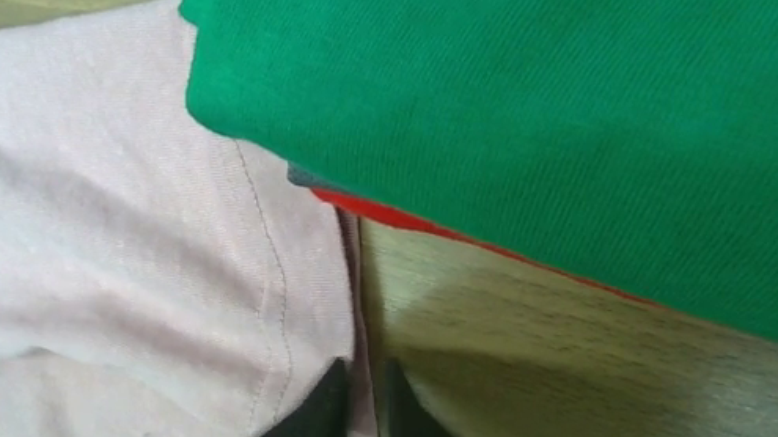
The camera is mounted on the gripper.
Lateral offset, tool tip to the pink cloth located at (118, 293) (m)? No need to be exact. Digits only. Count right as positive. -0.08
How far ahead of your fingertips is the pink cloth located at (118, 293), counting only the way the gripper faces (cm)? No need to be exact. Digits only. 4
